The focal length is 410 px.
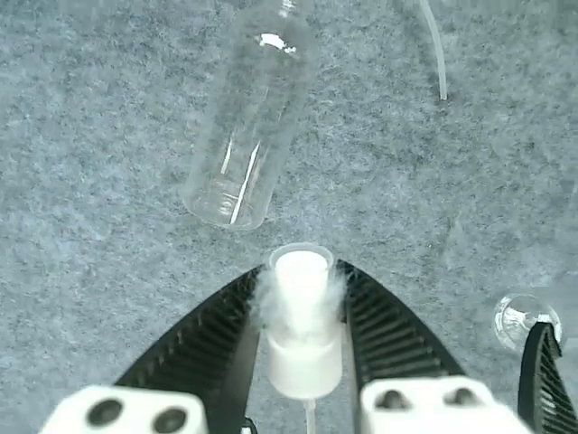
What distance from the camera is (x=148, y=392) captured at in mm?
78

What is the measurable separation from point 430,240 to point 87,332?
0.706ft

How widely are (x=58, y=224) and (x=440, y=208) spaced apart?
214 mm

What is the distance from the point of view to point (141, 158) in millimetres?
217

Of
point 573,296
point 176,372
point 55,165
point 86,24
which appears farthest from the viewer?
point 573,296

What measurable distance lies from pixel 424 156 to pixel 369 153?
0.097 ft

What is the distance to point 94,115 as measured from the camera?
0.686ft

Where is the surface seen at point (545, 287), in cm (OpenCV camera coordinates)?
(15.4, 4.4, 24.5)

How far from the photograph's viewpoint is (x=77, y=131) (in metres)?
0.212

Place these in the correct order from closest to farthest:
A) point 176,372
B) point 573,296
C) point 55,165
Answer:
1. point 176,372
2. point 55,165
3. point 573,296

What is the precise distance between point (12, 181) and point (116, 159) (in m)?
0.060

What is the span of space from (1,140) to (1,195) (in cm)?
3.1

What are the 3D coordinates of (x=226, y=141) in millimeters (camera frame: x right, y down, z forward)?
(-33, -39, 214)

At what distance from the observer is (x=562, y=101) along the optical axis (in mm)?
208

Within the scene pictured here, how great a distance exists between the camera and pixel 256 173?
0.220 m

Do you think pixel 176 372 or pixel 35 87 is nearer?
pixel 176 372

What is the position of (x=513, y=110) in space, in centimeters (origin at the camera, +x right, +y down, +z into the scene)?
(11.5, -5.3, 21.0)

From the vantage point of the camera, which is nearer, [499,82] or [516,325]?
[499,82]

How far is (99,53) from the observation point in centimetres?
19.9

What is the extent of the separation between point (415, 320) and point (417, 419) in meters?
0.032

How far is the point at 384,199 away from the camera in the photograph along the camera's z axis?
0.225 meters

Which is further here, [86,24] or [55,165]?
[55,165]

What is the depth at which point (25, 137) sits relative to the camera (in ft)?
0.699
